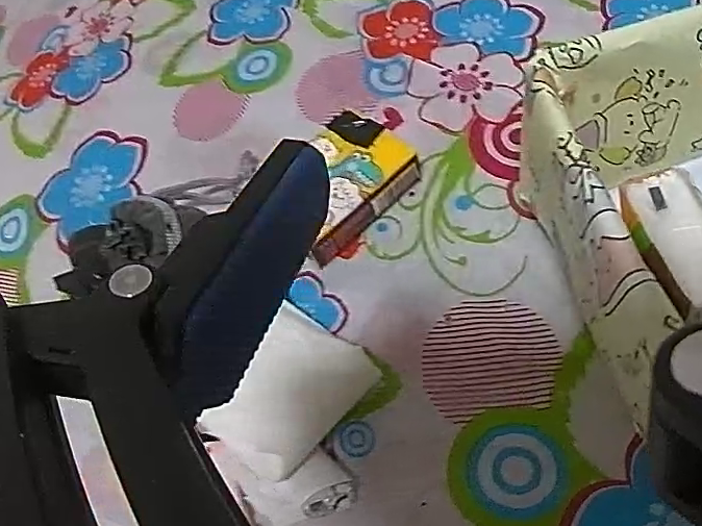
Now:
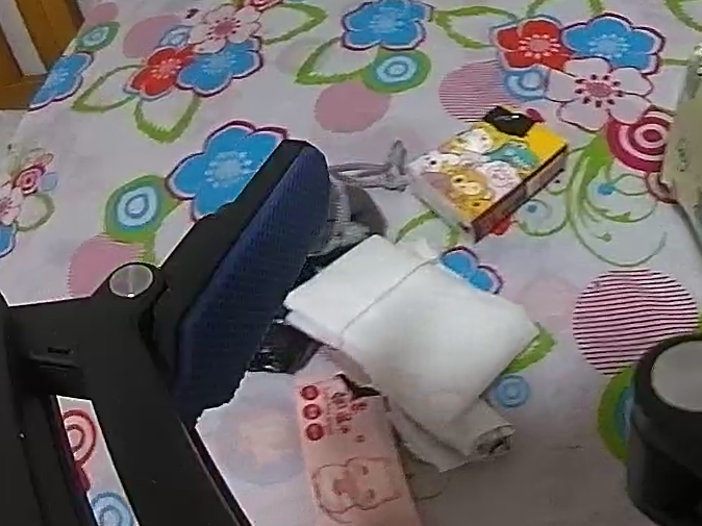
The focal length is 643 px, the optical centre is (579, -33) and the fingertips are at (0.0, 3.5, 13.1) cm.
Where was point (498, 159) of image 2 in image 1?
[339, 175]
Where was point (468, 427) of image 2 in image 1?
[308, 481]
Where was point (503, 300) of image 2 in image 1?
[348, 335]
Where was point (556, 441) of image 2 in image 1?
[403, 497]
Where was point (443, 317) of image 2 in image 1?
[287, 353]
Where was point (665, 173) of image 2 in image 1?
[522, 187]
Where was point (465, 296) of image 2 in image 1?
[309, 329]
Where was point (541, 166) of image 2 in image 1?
[386, 181]
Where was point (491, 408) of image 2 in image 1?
[333, 460]
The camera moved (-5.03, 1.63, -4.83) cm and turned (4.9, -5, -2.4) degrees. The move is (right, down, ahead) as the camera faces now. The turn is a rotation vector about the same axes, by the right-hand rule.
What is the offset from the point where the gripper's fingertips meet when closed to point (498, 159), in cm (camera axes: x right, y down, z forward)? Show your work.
Same point in image 1: (339, 175)
Lens distortion: too large to triangulate
Depth ≈ 32.2 cm
Right of the camera ≈ -4.2 cm
Down from the camera ≈ 10.0 cm
Offset = (right, down, depth) - fingertips = (-4.2, 10.0, 32.2) - (0.0, 3.5, 13.1) = (-4.2, 6.5, 19.1) cm
Between the fingers? no
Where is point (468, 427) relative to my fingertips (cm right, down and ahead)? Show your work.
Same point in image 1: (308, 481)
Lens distortion: too large to triangulate
Depth ≈ 19.6 cm
Right of the camera ≈ -4.2 cm
Down from the camera ≈ 17.5 cm
Offset = (right, down, depth) - fingertips = (-4.2, 17.5, 19.6) - (0.0, 3.5, 13.1) = (-4.2, 14.0, 6.5) cm
Between the fingers? no
